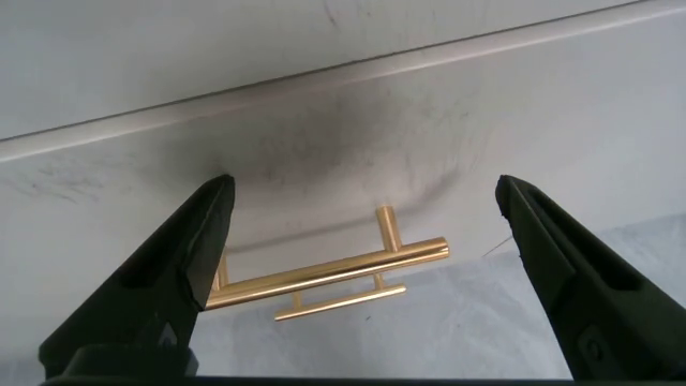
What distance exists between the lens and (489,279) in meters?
0.595

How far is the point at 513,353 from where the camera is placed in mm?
548

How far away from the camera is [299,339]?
0.591m

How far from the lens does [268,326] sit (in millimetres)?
603

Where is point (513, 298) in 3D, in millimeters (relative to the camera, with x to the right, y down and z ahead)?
(285, 176, 579)

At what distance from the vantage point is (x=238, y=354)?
1.942 feet

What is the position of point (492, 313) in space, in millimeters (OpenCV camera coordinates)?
(247, 198, 573)

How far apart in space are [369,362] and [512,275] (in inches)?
11.10

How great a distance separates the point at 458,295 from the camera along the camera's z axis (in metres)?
0.589

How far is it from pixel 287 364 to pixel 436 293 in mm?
276

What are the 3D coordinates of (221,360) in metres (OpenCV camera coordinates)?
(-0.205, 0.285, 0.591)

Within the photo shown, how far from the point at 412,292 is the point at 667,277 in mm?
399

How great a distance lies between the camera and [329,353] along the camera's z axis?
0.578 m

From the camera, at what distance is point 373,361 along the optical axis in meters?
0.565

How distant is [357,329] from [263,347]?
16.3 centimetres

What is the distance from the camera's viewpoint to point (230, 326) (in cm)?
60.2
